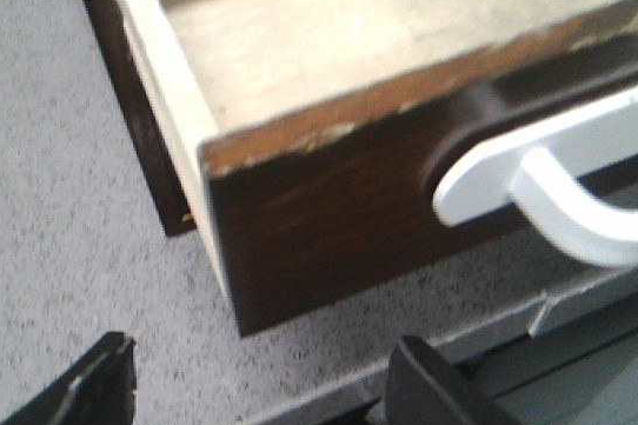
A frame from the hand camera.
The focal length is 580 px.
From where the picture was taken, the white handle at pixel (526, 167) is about 140 mm away.
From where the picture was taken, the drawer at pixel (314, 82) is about 224 mm away.
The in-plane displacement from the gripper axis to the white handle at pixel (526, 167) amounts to 64 mm to the right and 32 mm up.
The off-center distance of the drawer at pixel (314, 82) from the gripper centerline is 22 mm to the right.
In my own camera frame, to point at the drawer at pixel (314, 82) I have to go up.
